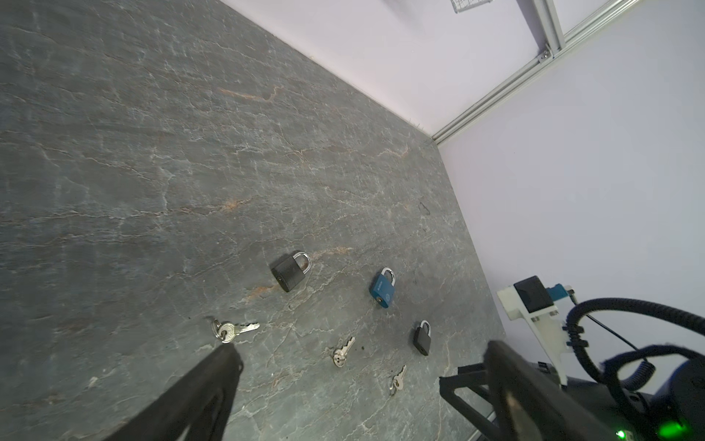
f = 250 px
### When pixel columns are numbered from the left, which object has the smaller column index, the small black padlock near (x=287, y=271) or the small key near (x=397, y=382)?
The small black padlock.

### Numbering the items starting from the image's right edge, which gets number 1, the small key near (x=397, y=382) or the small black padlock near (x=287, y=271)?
The small key.

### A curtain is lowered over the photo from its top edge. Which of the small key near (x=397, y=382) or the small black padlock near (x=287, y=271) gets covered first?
The small black padlock.

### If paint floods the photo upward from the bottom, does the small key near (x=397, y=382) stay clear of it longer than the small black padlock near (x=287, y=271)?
No.

